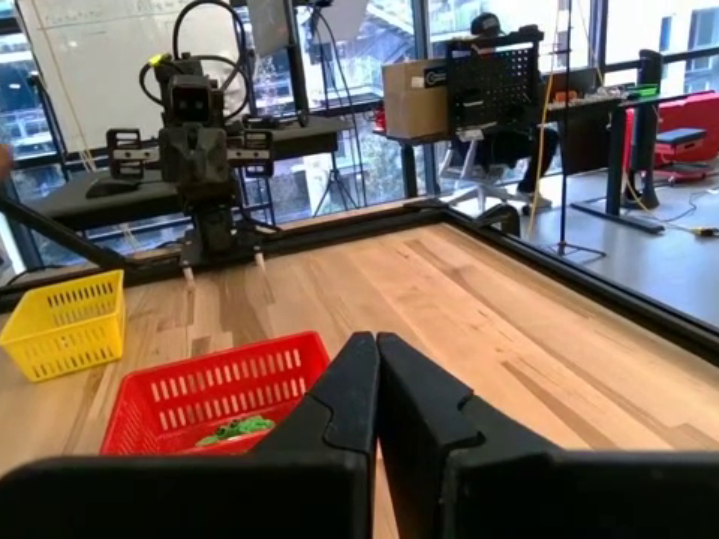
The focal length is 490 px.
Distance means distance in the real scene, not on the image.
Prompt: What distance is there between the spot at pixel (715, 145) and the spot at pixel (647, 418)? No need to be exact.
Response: about 4.7 metres

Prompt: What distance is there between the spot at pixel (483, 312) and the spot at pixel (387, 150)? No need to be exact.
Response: about 3.3 metres

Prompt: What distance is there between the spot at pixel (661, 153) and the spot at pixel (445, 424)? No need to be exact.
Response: about 4.5 metres

